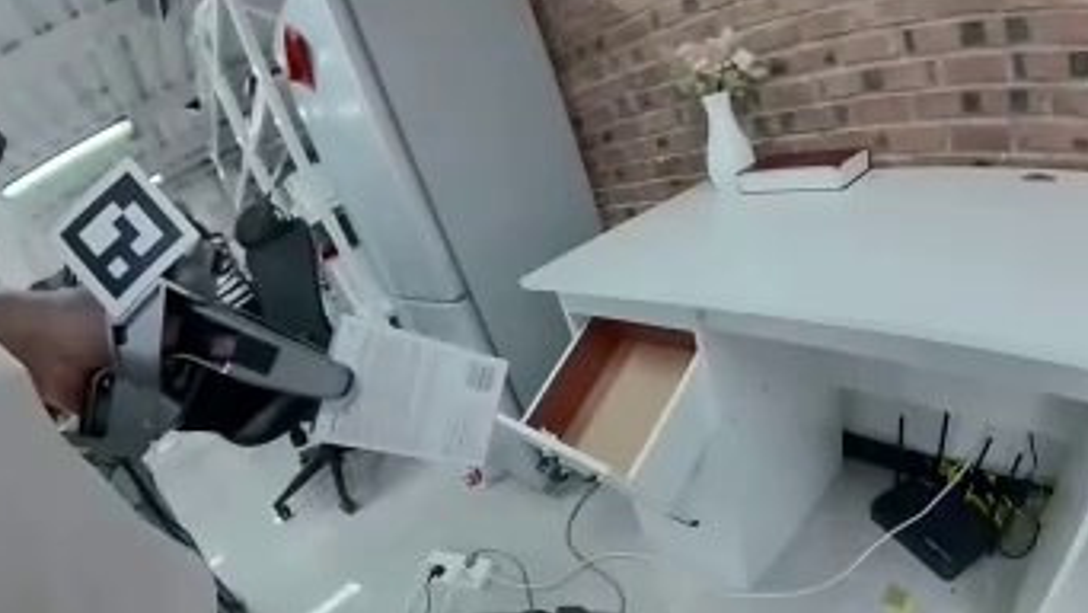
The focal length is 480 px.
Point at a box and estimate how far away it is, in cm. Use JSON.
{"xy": [409, 400], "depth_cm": 33.6}
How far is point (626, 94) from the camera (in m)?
1.22
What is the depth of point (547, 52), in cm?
132.7
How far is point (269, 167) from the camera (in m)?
2.22
